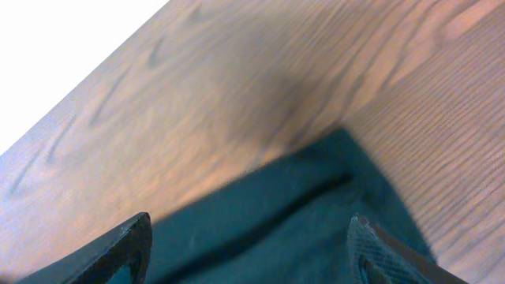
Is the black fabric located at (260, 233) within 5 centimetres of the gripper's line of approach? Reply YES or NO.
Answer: NO
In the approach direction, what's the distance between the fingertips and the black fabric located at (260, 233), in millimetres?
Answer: 125 millimetres
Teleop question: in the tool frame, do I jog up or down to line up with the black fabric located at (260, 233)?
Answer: down
